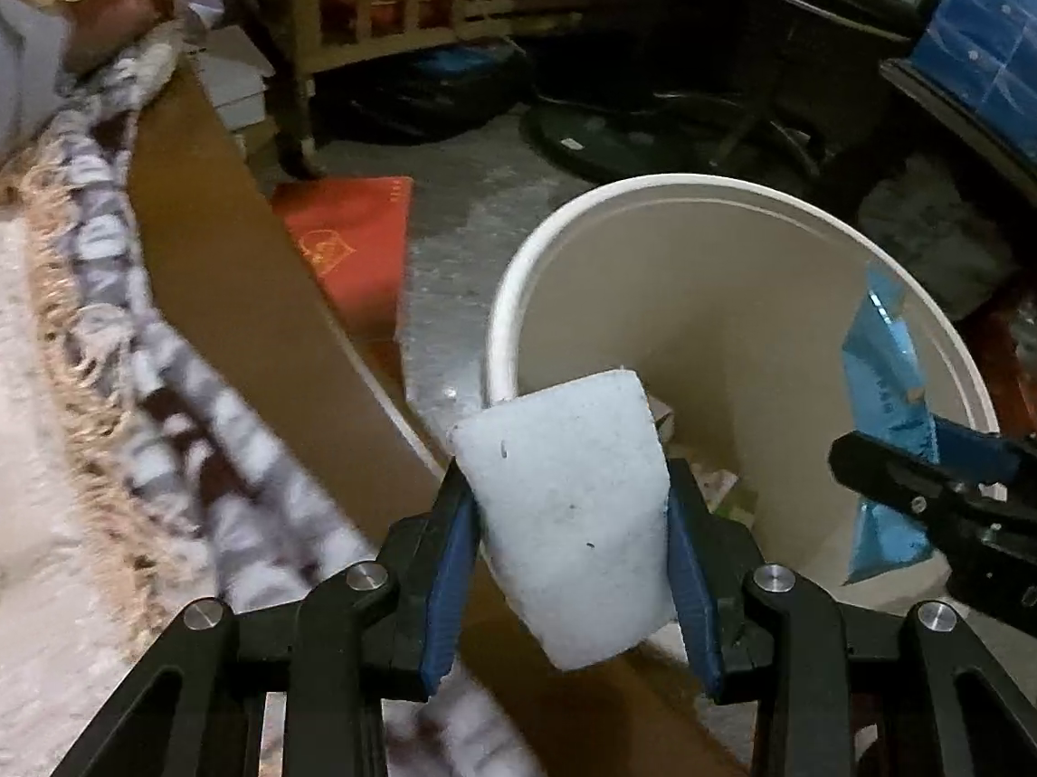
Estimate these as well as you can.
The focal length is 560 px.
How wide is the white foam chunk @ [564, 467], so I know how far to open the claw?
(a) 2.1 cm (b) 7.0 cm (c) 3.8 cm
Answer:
c
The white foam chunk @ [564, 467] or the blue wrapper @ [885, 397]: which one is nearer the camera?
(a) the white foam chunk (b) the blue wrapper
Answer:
a
